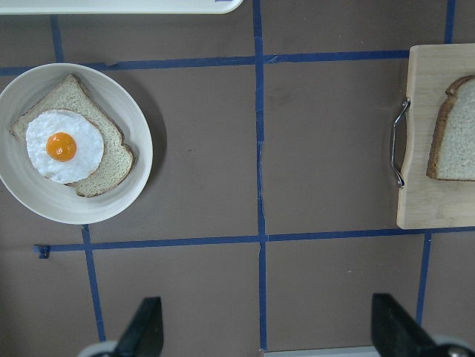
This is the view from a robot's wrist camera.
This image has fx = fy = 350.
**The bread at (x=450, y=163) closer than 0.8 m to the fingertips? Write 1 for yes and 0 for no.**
1

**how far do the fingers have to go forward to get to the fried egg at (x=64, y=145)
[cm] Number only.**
26.4

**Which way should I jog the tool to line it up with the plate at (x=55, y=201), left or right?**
left

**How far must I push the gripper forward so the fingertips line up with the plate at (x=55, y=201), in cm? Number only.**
29.2

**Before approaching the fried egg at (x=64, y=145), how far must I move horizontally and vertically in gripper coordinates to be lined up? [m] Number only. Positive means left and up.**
(0.223, 0.069)

